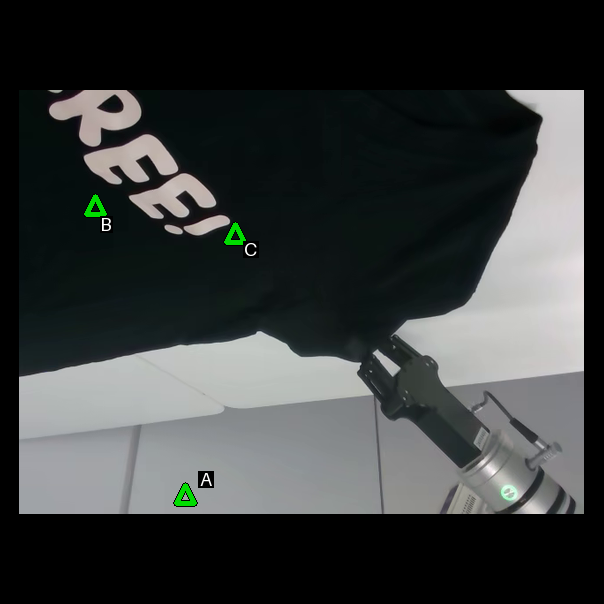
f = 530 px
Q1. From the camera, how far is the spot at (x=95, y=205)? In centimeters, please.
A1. 38.0 centimeters

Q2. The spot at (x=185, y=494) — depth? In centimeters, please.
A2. 82.5 centimeters

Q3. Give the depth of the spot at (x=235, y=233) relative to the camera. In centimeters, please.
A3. 40.9 centimeters

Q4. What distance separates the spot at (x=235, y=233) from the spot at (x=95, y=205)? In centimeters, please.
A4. 10.1 centimeters

